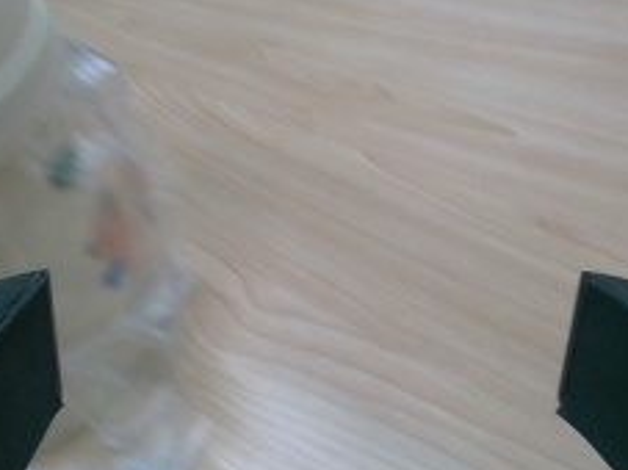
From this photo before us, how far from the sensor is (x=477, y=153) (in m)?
0.307

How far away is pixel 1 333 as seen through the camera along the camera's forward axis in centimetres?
7.3

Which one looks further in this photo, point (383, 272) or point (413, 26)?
point (413, 26)

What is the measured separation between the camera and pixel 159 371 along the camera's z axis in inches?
8.66

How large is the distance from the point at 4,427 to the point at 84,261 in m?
0.117

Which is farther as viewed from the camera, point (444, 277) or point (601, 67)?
point (601, 67)

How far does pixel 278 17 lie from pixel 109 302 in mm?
306

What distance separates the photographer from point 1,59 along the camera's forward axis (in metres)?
0.147

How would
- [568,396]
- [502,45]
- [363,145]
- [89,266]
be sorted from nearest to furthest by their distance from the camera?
[568,396]
[89,266]
[363,145]
[502,45]

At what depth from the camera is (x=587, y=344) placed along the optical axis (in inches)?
3.77

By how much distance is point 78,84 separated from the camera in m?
0.186

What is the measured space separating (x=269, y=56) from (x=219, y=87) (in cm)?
4.3

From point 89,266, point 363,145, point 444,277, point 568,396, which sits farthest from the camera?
point 363,145

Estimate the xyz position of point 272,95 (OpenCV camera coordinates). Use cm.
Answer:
(-2.6, -8.4, 36.7)

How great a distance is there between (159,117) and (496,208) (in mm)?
207

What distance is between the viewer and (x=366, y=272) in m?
0.261

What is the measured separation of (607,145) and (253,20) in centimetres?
25.9

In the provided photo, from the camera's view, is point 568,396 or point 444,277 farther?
point 444,277

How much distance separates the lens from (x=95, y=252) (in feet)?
0.617

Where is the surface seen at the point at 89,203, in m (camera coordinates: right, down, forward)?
(-0.071, -0.010, 0.184)

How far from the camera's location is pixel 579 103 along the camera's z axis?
1.067 feet

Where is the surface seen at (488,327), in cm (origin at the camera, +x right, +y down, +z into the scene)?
(6.6, 3.6, 23.5)

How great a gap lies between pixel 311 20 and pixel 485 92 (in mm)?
149
